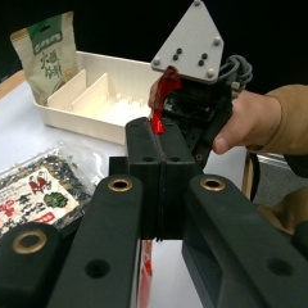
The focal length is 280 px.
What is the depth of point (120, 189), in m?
0.078
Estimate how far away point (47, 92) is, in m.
0.502
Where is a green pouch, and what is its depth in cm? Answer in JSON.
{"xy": [49, 54], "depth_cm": 49.2}
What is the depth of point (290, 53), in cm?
82.2
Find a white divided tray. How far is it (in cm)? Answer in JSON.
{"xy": [103, 96], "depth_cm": 55.5}
